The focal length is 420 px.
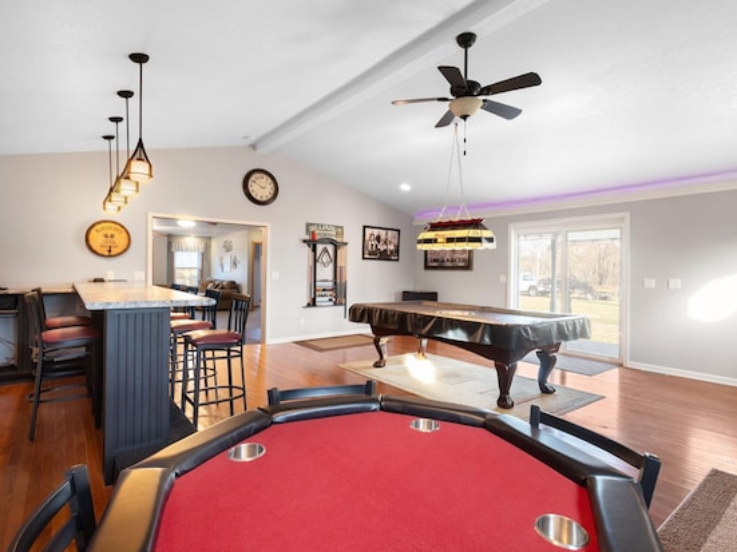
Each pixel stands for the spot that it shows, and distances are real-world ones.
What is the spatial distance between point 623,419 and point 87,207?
20.1ft

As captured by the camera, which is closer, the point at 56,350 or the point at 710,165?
the point at 56,350

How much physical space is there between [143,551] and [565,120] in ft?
15.4

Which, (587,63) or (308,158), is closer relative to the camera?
(587,63)

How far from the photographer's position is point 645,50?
2.99 m

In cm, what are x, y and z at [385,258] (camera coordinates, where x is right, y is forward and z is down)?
(35, 820, -34)

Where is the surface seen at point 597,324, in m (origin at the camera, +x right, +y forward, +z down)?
(3.36, 6.05, 0.70)

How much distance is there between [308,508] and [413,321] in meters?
3.44

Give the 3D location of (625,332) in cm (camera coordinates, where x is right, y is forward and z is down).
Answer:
(344, 551, 75)

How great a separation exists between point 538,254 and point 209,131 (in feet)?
16.8

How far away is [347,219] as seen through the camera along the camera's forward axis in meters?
7.58

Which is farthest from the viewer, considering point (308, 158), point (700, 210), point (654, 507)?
point (308, 158)

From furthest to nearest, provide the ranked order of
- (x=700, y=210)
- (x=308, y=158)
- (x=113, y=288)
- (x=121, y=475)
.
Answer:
1. (x=308, y=158)
2. (x=700, y=210)
3. (x=113, y=288)
4. (x=121, y=475)

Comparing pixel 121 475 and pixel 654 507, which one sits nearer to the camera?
pixel 121 475

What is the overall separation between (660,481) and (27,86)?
193 inches

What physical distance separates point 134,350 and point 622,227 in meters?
5.86

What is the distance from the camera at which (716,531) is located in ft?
6.51

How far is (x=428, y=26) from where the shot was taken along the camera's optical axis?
10.1 ft

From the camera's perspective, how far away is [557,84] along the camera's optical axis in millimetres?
3592

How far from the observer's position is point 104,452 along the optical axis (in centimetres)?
240

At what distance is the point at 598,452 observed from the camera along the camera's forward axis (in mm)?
2813

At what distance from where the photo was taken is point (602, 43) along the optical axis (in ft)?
9.80

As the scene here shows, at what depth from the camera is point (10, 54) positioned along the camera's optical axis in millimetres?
2521
